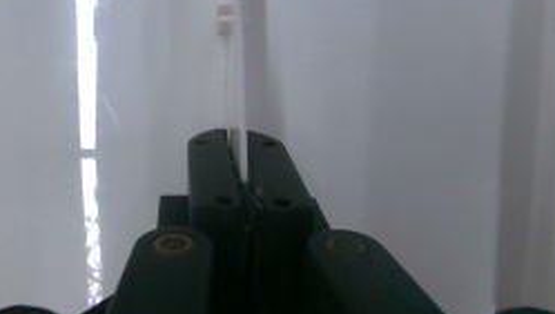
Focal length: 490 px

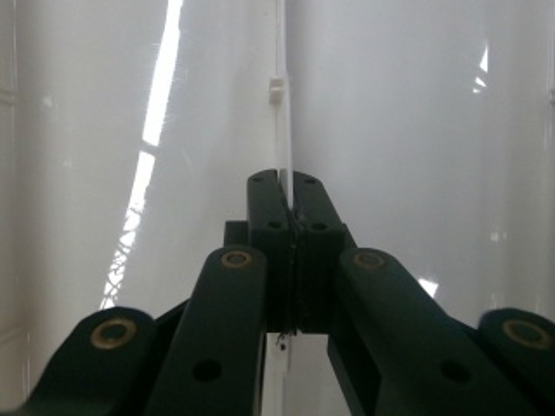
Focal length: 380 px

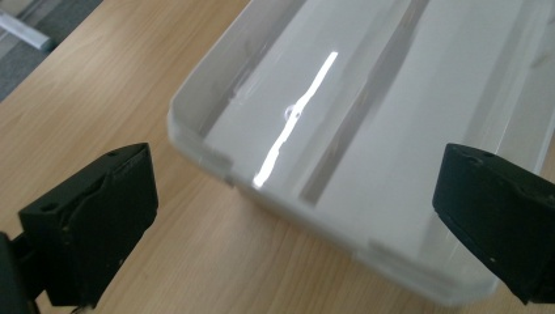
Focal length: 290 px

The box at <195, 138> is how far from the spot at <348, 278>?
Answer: 19.9 centimeters
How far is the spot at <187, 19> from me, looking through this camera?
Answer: 36.7 centimeters
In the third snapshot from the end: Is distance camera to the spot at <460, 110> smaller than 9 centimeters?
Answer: no
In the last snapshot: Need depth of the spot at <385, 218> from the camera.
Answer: 25.3 centimeters
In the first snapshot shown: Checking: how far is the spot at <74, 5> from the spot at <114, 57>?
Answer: 2.3 centimeters
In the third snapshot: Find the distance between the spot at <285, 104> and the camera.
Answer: 30.6 centimeters
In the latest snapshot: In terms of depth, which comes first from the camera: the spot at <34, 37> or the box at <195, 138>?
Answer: the box at <195, 138>
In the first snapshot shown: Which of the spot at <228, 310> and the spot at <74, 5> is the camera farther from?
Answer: the spot at <74, 5>
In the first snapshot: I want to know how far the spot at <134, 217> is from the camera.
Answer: 17.0 centimeters
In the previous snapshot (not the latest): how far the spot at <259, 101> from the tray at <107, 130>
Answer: 7.2 centimeters
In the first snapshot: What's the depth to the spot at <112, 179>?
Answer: 16.9 centimeters
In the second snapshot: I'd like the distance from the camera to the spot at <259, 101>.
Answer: 17.1 centimeters
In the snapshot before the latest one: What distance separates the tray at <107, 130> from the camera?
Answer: 17.1 centimeters
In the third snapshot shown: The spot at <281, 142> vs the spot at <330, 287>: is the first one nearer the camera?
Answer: no
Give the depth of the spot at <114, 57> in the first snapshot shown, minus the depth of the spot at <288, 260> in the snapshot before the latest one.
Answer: 7.9 centimeters
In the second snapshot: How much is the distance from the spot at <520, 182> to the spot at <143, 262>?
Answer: 17.8 centimeters
